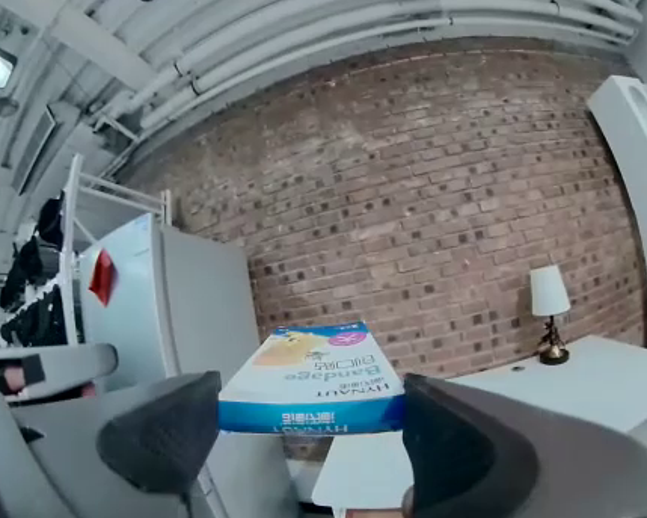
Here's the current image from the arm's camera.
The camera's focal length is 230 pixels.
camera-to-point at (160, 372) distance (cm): 49.1
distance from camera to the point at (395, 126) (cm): 103.8
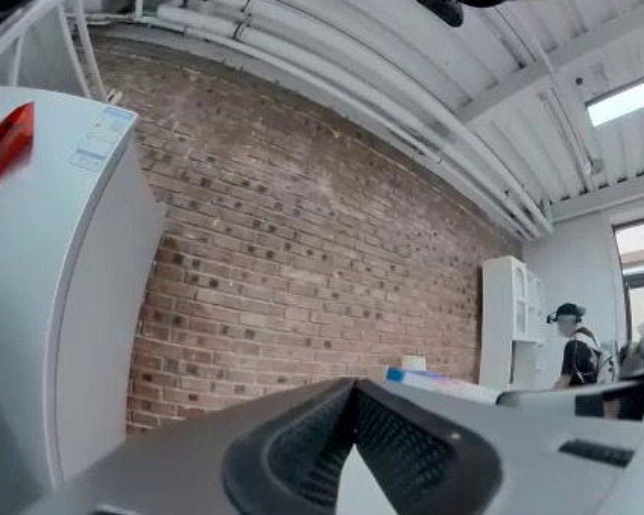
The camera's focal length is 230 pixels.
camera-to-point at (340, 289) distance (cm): 115.7
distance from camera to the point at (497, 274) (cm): 152.4
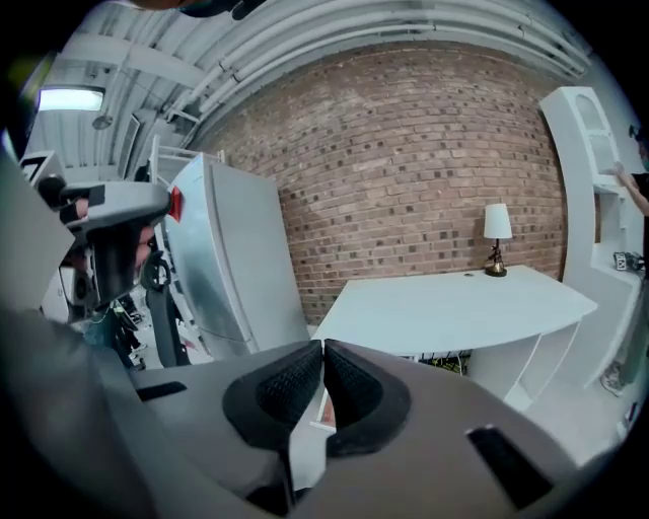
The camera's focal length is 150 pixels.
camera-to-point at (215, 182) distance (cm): 52.3
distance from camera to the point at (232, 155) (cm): 111.1
